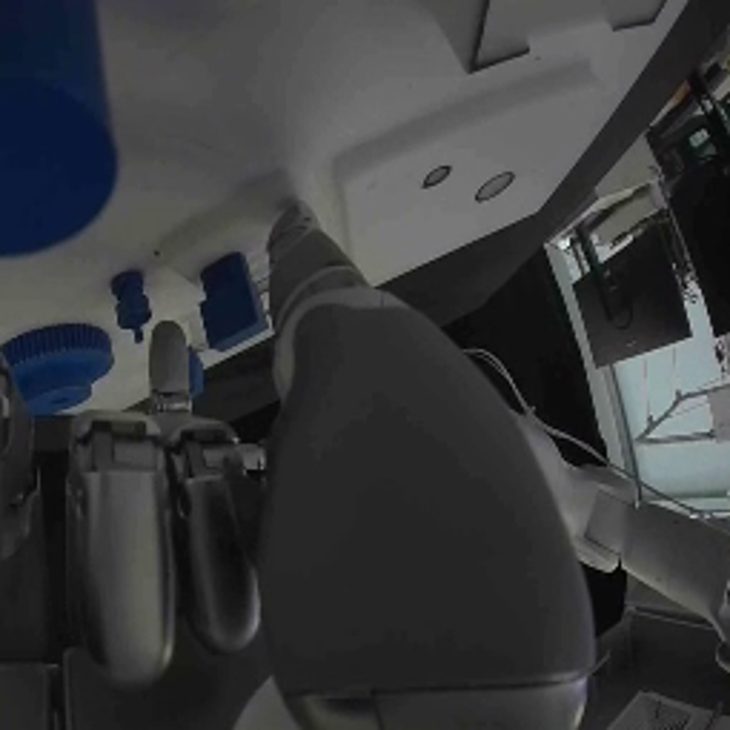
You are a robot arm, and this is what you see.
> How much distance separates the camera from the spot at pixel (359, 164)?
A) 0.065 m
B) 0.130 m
B)
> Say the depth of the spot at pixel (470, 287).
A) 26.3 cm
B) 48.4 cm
B)
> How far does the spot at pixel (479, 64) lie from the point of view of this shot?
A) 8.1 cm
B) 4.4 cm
A)
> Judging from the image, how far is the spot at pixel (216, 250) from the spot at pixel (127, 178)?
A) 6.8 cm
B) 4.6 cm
B)
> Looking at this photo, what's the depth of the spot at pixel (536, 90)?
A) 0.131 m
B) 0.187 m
A)
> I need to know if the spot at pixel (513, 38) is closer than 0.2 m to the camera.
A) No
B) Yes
B)
